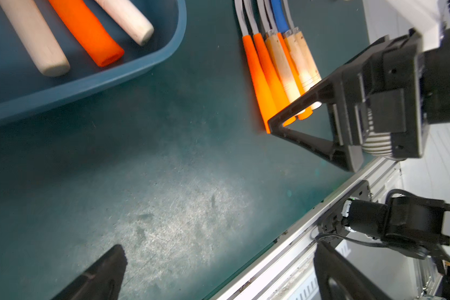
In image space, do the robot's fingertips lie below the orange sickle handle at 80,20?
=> yes
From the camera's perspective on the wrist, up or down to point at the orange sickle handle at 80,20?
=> up
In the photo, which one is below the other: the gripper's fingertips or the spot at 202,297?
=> the spot at 202,297
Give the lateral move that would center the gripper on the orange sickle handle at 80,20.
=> left: 127 millimeters
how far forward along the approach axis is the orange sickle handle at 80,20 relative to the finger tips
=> around 145 millimeters
